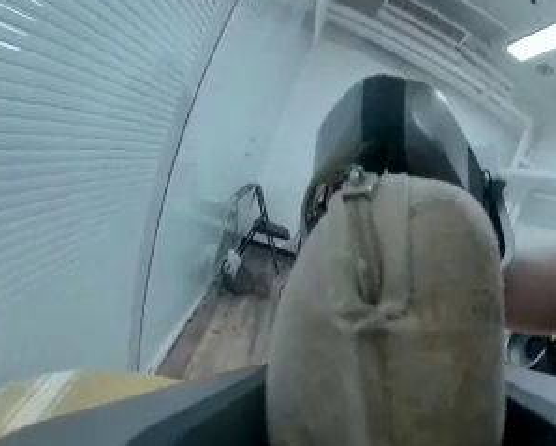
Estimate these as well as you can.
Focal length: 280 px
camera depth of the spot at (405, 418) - 0.06m
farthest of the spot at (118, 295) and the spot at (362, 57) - the spot at (362, 57)
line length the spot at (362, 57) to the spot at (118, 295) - 3.28m
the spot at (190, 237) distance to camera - 1.41m
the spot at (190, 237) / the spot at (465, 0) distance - 2.85m
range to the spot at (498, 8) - 1.82m
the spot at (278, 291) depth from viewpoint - 2.58m
